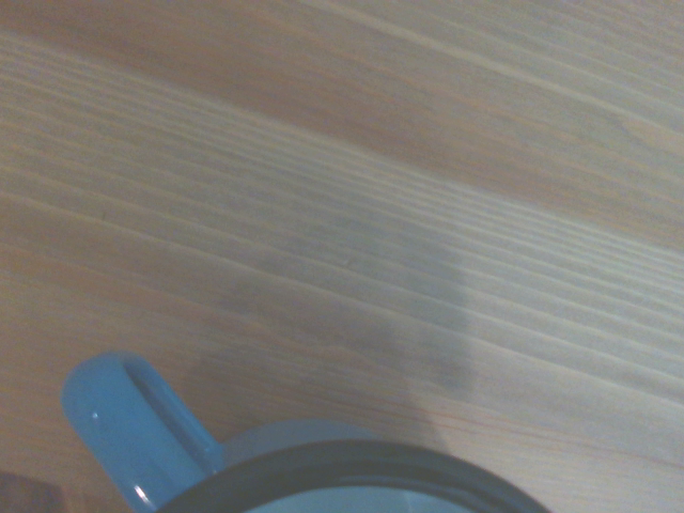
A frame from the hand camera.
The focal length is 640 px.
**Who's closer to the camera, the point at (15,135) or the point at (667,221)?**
the point at (15,135)

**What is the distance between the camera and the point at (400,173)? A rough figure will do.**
about 17 centimetres

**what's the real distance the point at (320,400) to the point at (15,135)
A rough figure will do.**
about 10 centimetres

